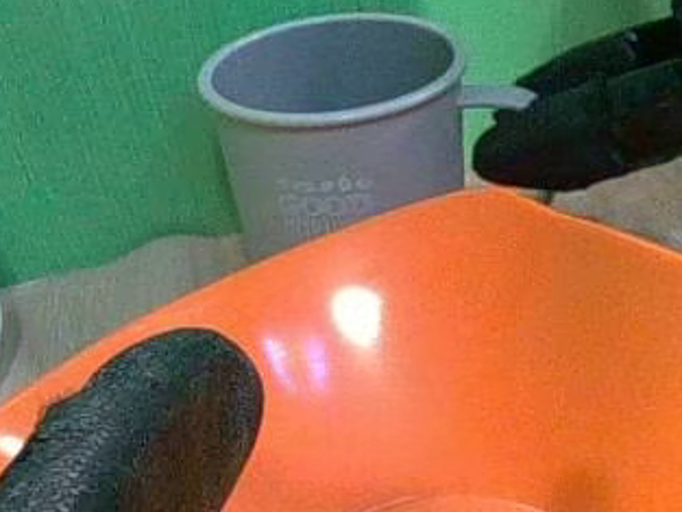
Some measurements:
Would you say pixel (7, 225) sits under 10 cm away from the camera?
a) Yes b) No
b
Would you say pixel (635, 129) sits under 30 cm away from the camera?
a) No b) Yes
b
Would you say pixel (421, 482) sits under 28 cm away from the camera?
a) Yes b) No
a
Would you say pixel (539, 90) sits under 34 cm away from the camera?
a) No b) Yes
b
Would you say pixel (218, 467) sits under 20 cm away from the camera?
a) Yes b) No
a
Would you say pixel (434, 421) sits under 50 cm away from the camera?
a) No b) Yes
b
